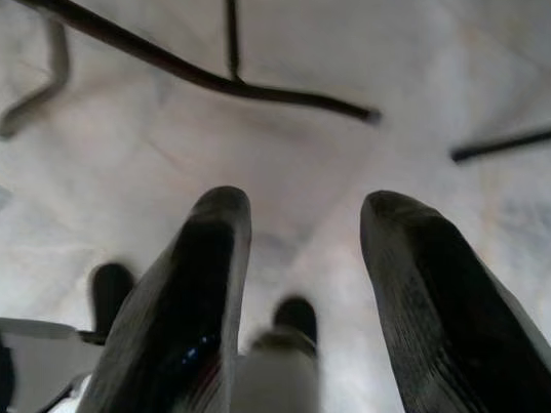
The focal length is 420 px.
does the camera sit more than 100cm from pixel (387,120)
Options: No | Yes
No
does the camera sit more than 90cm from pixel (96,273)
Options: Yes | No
No
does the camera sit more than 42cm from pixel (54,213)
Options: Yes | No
Yes
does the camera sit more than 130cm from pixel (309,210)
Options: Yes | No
No
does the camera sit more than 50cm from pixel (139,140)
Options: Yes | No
Yes
